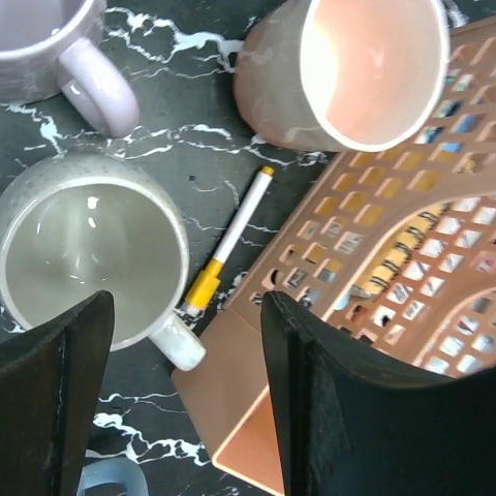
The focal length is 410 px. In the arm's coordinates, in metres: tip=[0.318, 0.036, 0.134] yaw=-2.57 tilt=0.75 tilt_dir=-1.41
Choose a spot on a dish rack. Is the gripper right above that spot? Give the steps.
Dish rack: at (409, 248)
Spot straight below the gripper: (146, 259)
Gap right in the image ≈ 0.153 m
Gap up in the image ≈ 0.001 m
Image right, in the arm's axes = (cos(yaw), sin(yaw)) = (cos(-2.57), sin(-2.57)) = (-0.841, -0.541)
Image up, in the arm's axes = (-sin(yaw), cos(yaw)) = (0.541, -0.841)
Move = gap right · image right + gap up · image up = 0.153 · (-0.841, -0.541) + 0.001 · (0.541, -0.841) = (-0.128, -0.084) m
Goal = tip + move = (0.318, 0.036) + (-0.128, -0.084) = (0.190, -0.048) m
Length of the move = √((-0.128)² + (-0.084)²) = 0.153 m
Lined up (within 0.02 m)? 0.153 ≥ 0.02, so no
